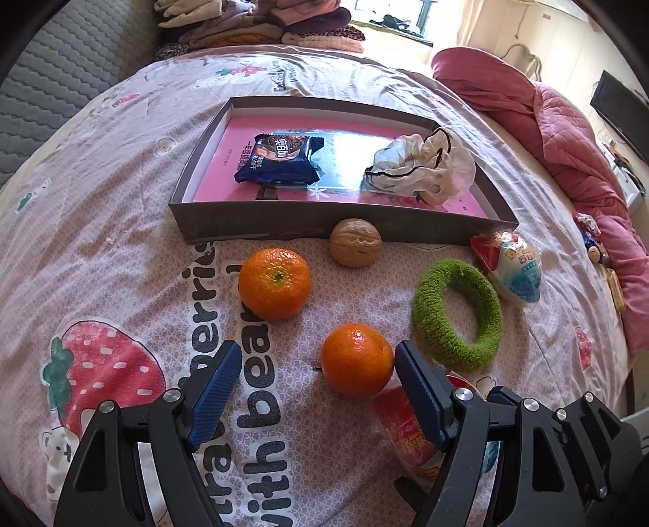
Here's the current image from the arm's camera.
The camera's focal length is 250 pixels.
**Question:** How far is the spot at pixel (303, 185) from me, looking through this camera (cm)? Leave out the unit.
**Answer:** 20.3

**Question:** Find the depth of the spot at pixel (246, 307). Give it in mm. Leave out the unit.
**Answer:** 140

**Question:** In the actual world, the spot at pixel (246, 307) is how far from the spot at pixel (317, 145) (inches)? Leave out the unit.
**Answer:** 6.6

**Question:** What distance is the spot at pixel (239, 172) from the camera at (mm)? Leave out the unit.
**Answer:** 183

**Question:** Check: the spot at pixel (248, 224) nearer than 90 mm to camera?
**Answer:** nope

